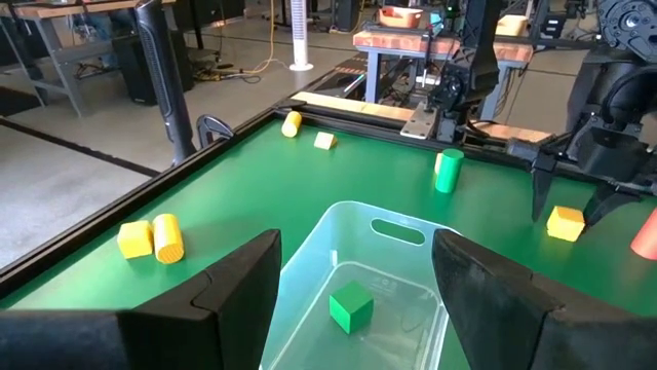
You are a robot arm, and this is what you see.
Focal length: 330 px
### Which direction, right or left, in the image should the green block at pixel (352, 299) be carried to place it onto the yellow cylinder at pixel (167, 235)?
left

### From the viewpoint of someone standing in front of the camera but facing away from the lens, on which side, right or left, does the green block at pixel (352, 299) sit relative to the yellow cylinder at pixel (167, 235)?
right

